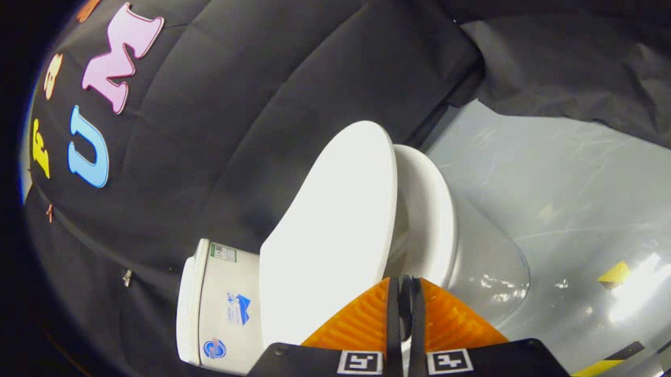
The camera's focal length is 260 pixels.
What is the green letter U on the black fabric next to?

The U is blue, not green; it's next to a pink M.

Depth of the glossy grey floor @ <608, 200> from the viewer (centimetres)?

approx. 33.3 centimetres

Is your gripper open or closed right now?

Closed, or very nearly so.

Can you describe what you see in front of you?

A white toilet with its lid partly raised stands on a shiny grey floor in front of a black fabric backdrop with colourful letters on it, with orange gripper fingers at the bottom of the view.

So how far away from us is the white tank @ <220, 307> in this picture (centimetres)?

approx. 44.5 centimetres

